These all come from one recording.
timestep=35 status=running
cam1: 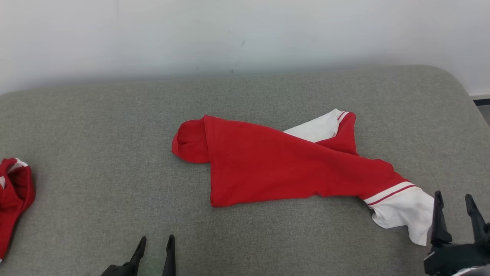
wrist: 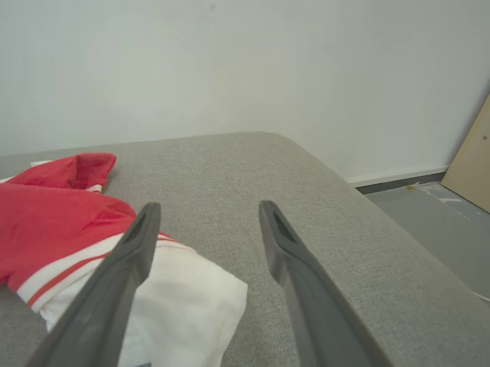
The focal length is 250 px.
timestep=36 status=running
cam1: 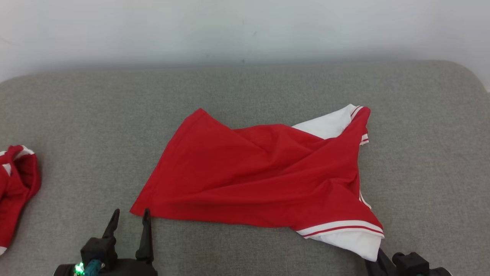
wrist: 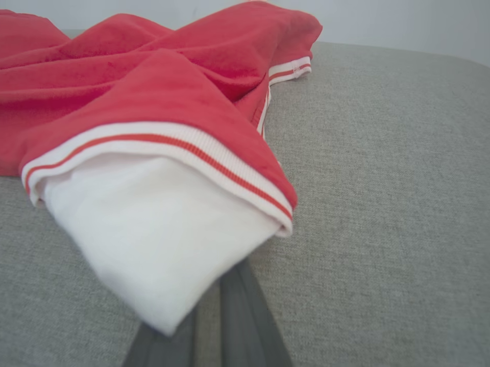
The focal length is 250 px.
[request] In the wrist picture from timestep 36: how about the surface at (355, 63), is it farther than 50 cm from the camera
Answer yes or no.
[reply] No
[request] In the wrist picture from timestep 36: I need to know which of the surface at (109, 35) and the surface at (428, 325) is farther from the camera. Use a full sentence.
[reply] Given the surface at (109, 35) and the surface at (428, 325), the farther one from the lens is the surface at (109, 35).
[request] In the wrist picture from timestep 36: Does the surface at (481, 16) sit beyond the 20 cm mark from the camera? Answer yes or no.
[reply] Yes
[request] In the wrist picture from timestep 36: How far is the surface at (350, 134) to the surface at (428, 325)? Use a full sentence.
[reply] Taking depth into account, the surface at (350, 134) and the surface at (428, 325) are 12.5 cm apart.
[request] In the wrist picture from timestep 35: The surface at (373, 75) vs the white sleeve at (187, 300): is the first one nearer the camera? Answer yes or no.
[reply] No
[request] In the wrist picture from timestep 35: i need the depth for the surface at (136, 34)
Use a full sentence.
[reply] The camera is separated from the surface at (136, 34) by 48.0 cm.
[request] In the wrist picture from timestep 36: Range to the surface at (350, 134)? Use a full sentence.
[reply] From the lens, the surface at (350, 134) is about 18.8 cm away.
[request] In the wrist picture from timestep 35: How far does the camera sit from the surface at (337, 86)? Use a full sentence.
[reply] Along the camera's viewing axis, the surface at (337, 86) is 67.8 cm out.
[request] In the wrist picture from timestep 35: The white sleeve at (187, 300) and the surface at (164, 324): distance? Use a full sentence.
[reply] The distance of the white sleeve at (187, 300) from the surface at (164, 324) is about 1.7 cm.
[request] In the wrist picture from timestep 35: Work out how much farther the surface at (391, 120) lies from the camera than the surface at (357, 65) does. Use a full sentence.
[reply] The offset in depth of the surface at (391, 120) relative to the surface at (357, 65) is 12.6 cm.
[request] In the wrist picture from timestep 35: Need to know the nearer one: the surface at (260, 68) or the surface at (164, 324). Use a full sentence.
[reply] Depth-wise, of the surface at (260, 68) and the surface at (164, 324), the nearer is the surface at (164, 324).
